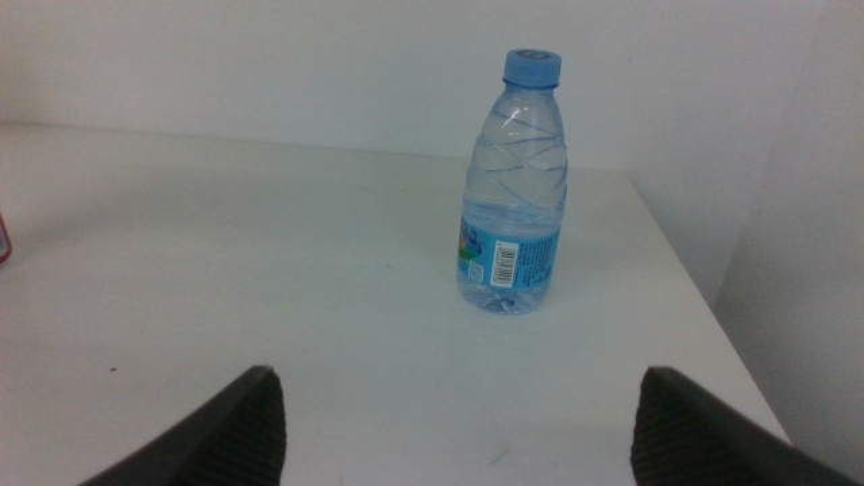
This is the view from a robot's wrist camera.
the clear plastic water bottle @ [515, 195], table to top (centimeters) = 16.4
